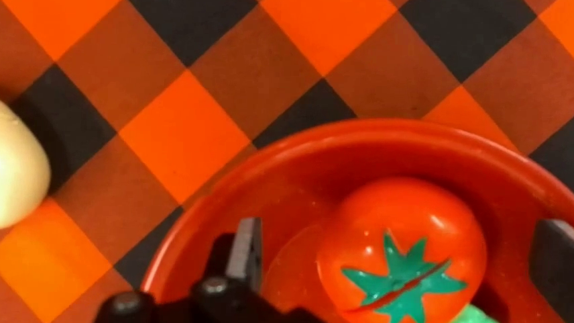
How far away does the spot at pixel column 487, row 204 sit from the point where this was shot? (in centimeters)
approximately 16.8 centimeters
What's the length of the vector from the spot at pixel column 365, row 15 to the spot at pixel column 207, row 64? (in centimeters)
approximately 6.8 centimeters
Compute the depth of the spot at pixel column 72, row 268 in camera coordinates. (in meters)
approximately 0.215 meters
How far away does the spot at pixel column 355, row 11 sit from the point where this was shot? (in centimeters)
approximately 20.1 centimeters
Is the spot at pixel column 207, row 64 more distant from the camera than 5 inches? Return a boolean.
true
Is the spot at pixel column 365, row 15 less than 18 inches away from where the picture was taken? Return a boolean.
true
